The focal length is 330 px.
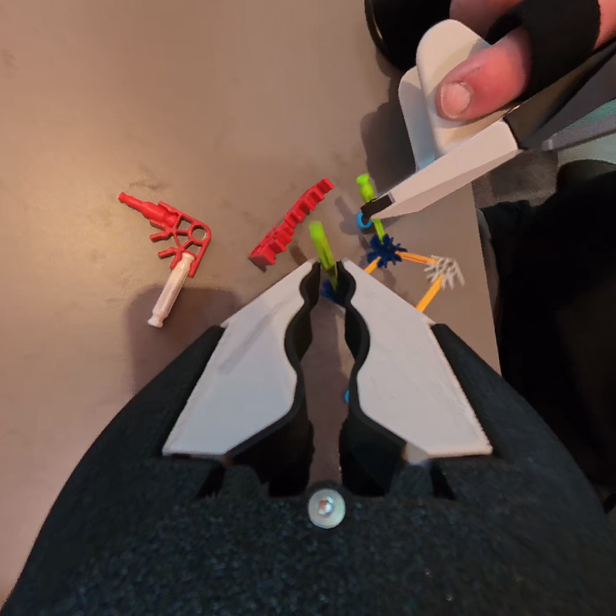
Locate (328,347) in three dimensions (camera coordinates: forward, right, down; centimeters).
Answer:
(18.1, 1.3, 2.1)

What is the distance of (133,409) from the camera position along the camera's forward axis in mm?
76

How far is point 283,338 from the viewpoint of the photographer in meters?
0.091

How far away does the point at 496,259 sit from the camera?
351mm

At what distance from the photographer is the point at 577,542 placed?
0.159 ft

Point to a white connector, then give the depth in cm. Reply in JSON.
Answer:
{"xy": [445, 271], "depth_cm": 20.3}

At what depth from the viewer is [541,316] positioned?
0.982ft

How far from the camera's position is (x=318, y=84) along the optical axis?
0.168 metres

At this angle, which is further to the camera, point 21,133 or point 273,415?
point 21,133

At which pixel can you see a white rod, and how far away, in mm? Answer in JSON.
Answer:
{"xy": [170, 298], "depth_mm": 143}

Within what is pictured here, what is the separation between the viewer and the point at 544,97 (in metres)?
0.111

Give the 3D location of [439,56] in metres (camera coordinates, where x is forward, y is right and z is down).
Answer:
(0.123, 0.053, -0.100)

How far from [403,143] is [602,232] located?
225 mm

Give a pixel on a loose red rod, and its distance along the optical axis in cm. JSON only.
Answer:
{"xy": [293, 222], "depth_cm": 15.8}

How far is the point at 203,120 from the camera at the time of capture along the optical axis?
148 millimetres

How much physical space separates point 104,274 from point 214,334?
7.2 cm

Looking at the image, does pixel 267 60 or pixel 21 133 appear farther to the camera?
pixel 267 60

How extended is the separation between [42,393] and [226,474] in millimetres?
111

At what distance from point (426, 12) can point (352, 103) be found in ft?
0.260

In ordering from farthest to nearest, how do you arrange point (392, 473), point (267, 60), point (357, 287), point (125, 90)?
1. point (267, 60)
2. point (125, 90)
3. point (357, 287)
4. point (392, 473)

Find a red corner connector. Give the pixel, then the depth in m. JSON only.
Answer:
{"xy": [183, 239], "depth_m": 0.148}
